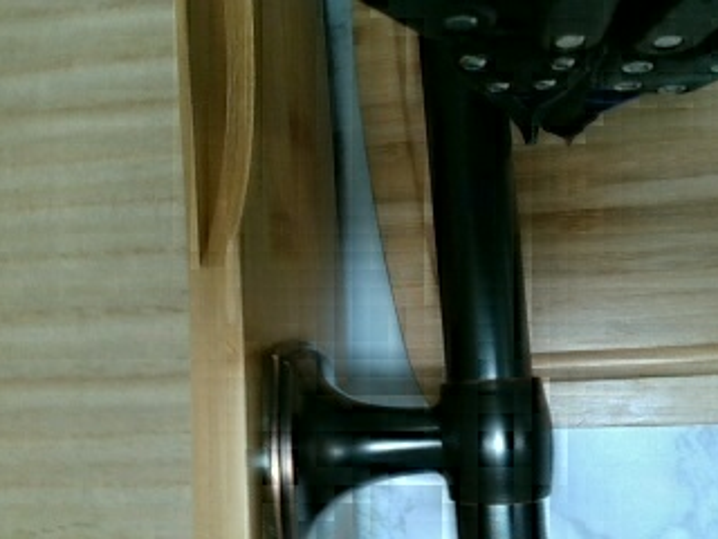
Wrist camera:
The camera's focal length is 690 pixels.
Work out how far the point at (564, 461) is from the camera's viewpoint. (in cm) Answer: The point at (564, 461) sits about 23.4 cm away.
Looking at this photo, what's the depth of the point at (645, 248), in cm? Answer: Approximately 22.0 cm.
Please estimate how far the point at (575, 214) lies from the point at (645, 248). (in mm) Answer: About 25 mm, straight-line.
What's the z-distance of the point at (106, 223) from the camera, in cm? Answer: Roughly 26.3 cm from the viewpoint.
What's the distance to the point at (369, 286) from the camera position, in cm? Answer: It's roughly 24.0 cm from the lens.
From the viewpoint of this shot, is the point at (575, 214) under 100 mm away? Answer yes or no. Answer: no
